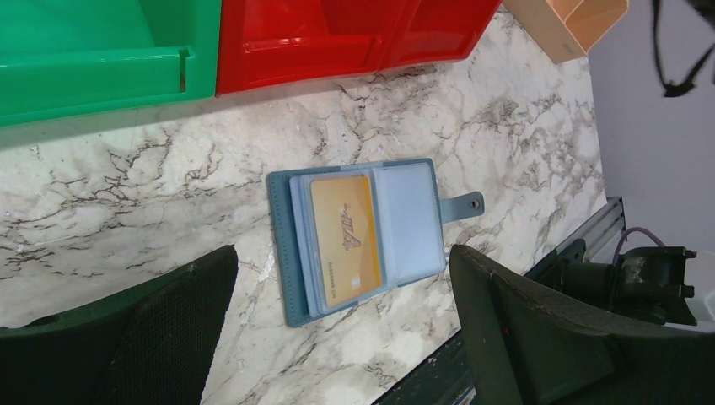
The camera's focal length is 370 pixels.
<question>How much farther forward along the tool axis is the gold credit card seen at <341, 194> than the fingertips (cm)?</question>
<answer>9.2 cm or so.</answer>
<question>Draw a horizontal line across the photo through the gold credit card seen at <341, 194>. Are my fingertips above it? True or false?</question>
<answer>False.</answer>
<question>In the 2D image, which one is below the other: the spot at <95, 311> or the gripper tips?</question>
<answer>The spot at <95, 311> appears below the gripper tips in the 2D image.</answer>
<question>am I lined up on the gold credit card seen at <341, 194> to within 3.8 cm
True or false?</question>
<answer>False.</answer>
